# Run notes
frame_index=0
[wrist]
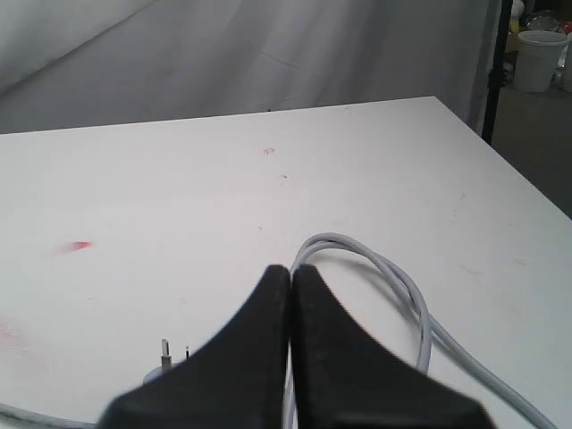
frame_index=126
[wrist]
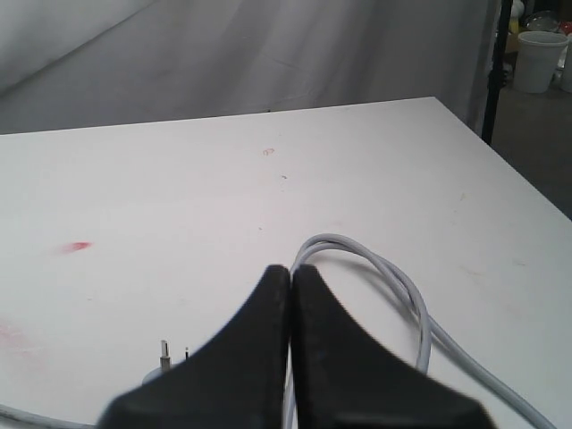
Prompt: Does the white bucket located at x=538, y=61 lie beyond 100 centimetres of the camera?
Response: yes

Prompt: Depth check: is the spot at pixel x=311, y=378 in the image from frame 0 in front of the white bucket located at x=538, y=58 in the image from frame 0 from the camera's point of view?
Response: yes

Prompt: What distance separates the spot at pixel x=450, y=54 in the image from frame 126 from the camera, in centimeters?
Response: About 100.5 centimetres.

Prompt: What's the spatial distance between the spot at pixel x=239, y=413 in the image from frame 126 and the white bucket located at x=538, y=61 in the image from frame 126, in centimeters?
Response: Straight line: 282.0 centimetres.

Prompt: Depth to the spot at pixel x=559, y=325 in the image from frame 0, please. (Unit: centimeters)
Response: Close to 32.6 centimetres.

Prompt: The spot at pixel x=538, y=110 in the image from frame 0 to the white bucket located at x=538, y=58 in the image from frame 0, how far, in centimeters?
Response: They're about 32.0 centimetres apart.

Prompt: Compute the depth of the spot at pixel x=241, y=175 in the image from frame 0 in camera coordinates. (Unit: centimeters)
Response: About 52.1 centimetres from the camera.

